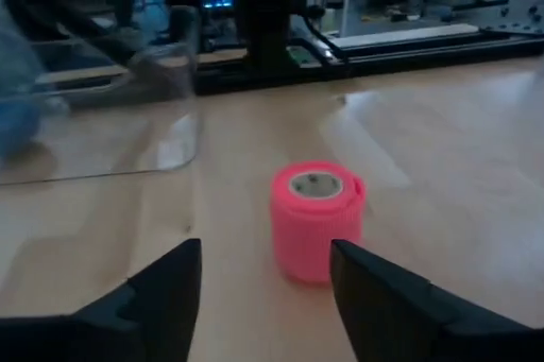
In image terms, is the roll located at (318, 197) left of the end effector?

no

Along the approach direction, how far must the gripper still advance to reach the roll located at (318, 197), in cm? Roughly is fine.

Roughly 8 centimeters.

